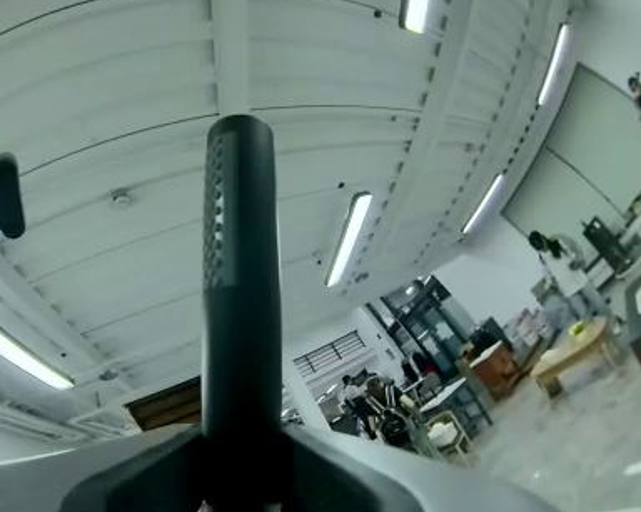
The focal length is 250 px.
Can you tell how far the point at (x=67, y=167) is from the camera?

Approximately 89 cm.

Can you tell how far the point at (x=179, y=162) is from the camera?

Approximately 135 cm.

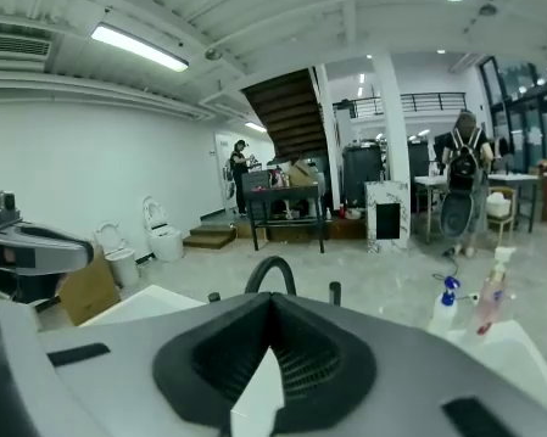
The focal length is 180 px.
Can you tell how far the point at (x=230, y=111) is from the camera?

Approximately 358 cm.

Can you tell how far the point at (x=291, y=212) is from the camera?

Approximately 266 cm.

